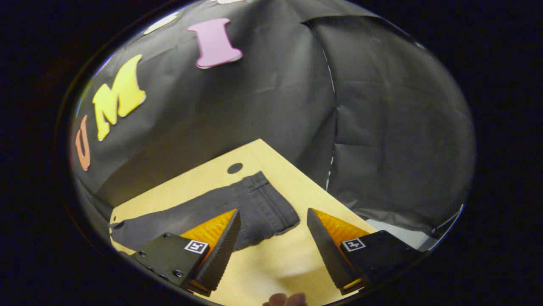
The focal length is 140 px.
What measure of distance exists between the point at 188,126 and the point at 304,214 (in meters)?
0.44

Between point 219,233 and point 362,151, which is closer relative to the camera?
point 219,233

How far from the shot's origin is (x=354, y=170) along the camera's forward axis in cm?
59.5

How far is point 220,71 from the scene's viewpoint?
33.9 cm

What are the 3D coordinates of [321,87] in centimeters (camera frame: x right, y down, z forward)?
(19.9, -31.5, 45.9)

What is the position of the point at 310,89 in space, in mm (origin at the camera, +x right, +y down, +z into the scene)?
(147, -293, 455)

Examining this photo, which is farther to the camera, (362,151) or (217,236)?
(362,151)

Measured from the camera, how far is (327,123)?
53.1 centimetres

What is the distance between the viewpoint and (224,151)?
0.50 m

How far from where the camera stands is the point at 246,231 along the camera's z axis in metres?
0.17

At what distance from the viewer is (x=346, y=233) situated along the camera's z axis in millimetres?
82

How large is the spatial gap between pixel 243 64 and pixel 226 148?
1.162 ft

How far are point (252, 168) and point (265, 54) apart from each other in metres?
0.46

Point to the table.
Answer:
(271, 263)

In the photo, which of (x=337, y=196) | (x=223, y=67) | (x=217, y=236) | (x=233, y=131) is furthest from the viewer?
(x=337, y=196)

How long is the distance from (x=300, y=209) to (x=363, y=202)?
68.6 cm

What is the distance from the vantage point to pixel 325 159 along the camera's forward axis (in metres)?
0.64

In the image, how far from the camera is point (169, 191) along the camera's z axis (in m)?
0.36
